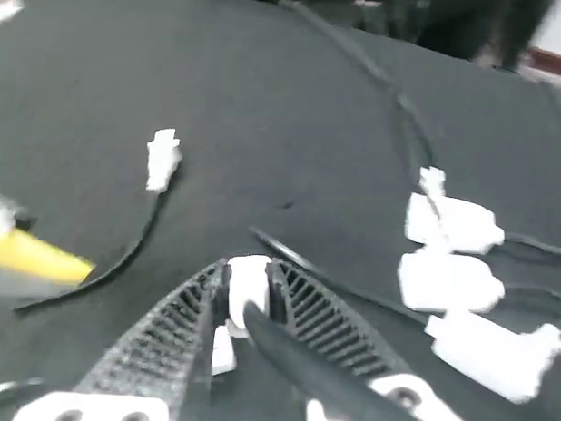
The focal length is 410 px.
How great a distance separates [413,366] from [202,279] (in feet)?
0.553

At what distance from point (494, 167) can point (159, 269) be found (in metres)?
0.256

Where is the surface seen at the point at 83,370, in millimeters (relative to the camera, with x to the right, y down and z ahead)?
(-109, 89, 228)

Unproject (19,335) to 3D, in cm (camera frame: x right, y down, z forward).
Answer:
(-15.0, 7.2, 23.6)

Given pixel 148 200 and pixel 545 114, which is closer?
pixel 148 200

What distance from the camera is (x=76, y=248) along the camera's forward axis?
26.7 cm

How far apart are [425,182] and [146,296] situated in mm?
202

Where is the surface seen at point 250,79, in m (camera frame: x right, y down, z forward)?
(-0.026, -0.115, 0.361)

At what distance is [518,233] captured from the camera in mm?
287

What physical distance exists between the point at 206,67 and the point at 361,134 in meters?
0.152

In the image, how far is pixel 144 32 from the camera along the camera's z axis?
0.390 meters

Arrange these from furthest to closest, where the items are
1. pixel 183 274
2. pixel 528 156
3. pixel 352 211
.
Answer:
pixel 528 156 → pixel 352 211 → pixel 183 274

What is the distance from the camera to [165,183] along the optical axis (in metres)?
0.296

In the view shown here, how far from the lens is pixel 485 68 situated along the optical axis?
0.379 m

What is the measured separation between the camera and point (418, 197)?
281 millimetres

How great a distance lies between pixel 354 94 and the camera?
0.356 meters

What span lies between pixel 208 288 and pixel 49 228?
0.209 meters

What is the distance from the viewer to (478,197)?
11.90 inches

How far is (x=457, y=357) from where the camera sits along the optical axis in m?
0.232

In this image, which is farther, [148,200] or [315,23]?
[315,23]

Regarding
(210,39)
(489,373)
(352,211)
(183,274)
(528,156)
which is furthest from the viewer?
(210,39)

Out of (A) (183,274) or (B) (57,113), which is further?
(B) (57,113)

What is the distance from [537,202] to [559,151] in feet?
0.194
